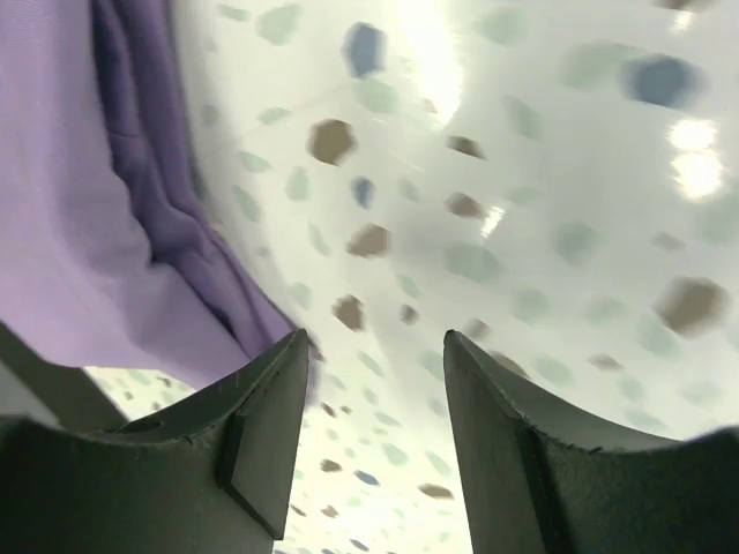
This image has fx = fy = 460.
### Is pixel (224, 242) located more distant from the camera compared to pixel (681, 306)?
Yes.

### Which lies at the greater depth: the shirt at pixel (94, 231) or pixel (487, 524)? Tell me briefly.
The shirt at pixel (94, 231), I'd say.

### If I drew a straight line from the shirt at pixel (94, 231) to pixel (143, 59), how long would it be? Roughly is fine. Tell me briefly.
approx 7 centimetres

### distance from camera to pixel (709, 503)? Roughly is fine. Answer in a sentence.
That's 4 centimetres.

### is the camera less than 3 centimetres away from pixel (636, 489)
No.

